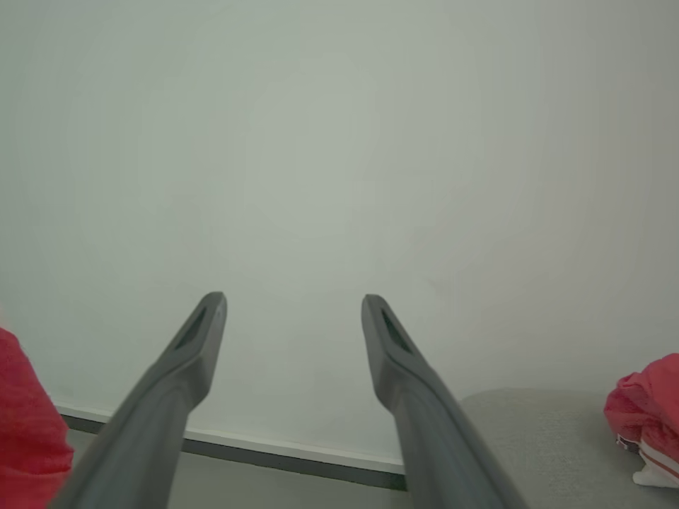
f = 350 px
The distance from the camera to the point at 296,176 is 57.0 cm.
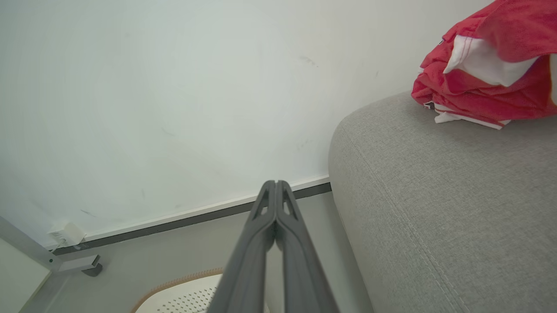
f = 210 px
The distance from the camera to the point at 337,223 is 64.1 cm.
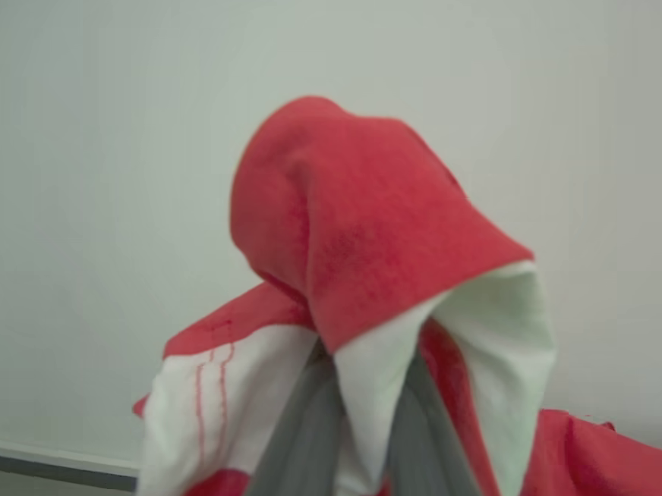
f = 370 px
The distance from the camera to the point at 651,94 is 42.3 cm.
